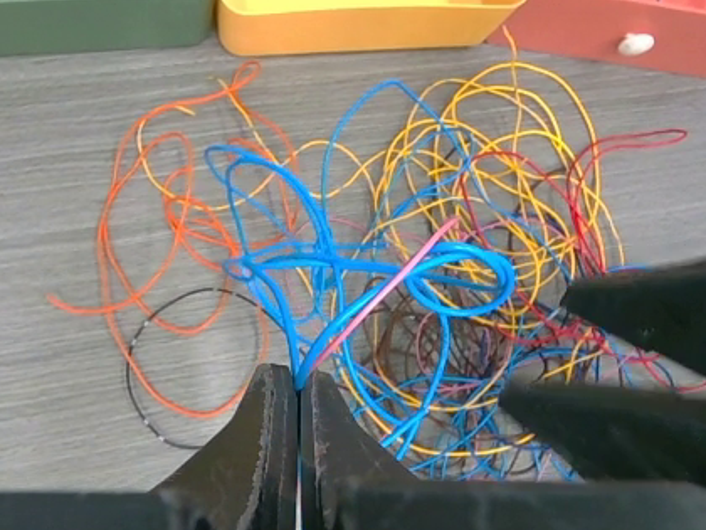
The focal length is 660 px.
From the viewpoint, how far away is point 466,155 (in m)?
0.439

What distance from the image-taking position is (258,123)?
41.2 cm

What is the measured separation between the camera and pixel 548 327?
0.432m

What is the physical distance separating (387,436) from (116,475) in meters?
0.157

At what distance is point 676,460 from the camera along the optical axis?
181 mm

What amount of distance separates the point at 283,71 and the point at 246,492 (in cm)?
37.8

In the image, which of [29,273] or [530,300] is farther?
[530,300]

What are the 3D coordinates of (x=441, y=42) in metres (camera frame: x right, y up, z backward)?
(0.056, 0.143, -0.439)

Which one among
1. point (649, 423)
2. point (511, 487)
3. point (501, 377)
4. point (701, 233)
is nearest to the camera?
point (511, 487)

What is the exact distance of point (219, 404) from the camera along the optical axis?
1.239 ft

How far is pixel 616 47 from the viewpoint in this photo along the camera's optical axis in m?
0.462

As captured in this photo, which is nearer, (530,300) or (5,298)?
(5,298)

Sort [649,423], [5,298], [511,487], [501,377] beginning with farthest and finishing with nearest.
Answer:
1. [501,377]
2. [5,298]
3. [649,423]
4. [511,487]

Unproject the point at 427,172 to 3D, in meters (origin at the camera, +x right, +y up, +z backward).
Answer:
(0.047, 0.059, -0.432)

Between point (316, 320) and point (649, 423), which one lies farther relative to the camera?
point (316, 320)

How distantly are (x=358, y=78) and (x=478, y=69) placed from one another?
8.4 cm

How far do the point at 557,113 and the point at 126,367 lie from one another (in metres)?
0.329

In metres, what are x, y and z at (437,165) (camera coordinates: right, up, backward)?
(0.054, 0.064, -0.438)

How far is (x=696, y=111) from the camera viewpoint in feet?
1.634

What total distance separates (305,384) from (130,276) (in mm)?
278

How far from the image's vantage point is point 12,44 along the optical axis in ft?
1.205

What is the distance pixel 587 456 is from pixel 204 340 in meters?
0.240

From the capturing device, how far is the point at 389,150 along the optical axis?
0.424 meters
